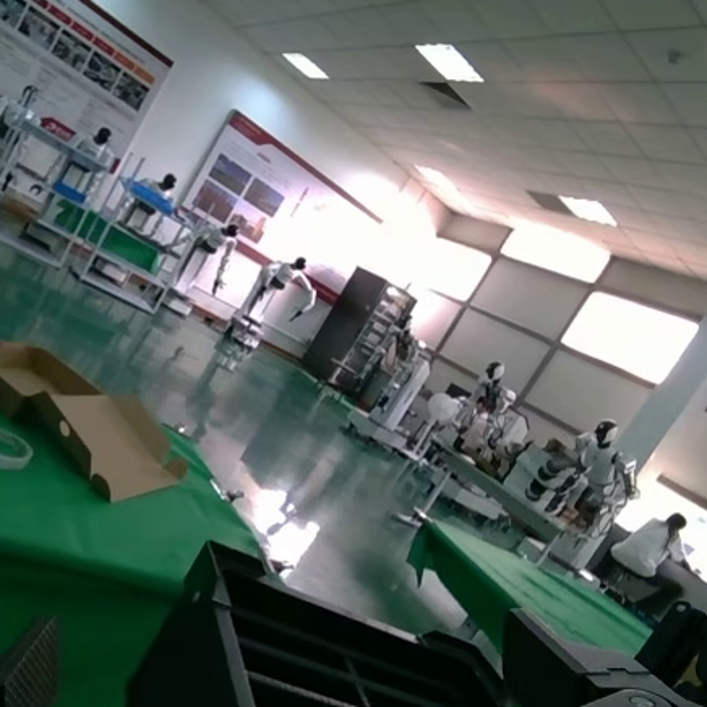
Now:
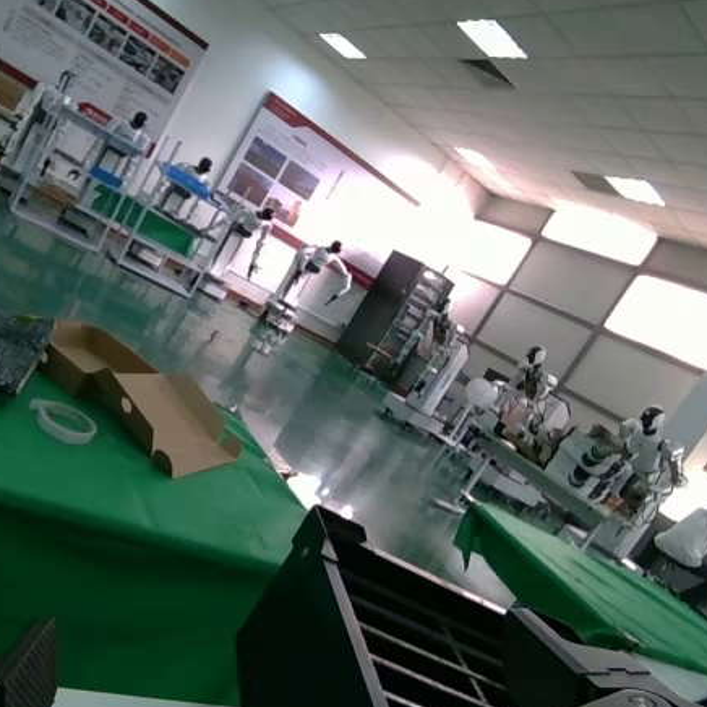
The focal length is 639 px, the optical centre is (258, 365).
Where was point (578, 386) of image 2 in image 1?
[536, 400]
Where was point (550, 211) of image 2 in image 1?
[509, 229]
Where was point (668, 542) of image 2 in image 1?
[624, 552]
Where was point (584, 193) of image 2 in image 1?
[540, 213]
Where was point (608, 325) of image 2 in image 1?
[565, 340]
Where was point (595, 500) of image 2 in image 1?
[552, 513]
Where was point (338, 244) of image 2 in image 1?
[302, 260]
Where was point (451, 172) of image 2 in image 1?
[413, 190]
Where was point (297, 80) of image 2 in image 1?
[262, 98]
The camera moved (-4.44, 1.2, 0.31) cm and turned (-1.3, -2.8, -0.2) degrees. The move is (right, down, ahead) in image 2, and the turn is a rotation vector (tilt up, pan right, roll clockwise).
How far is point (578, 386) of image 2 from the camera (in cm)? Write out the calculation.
Same point in image 1: (536, 400)
Lens distortion: small
Without the rotation = (536, 400) rotated by (1.3, 2.8, 0.2) degrees = (574, 387)
Shift in x = 574 - 578 = -4 px, too small to triangulate
Estimated depth ≈ 829.2 cm
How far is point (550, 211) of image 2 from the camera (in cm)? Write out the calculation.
Same point in image 1: (509, 229)
Lens distortion: small
Without the rotation = (509, 229) rotated by (1.3, 2.8, 0.2) degrees = (548, 212)
Shift in x = 548 - 550 = -2 px, too small to triangulate
Estimated depth ≈ 925.9 cm
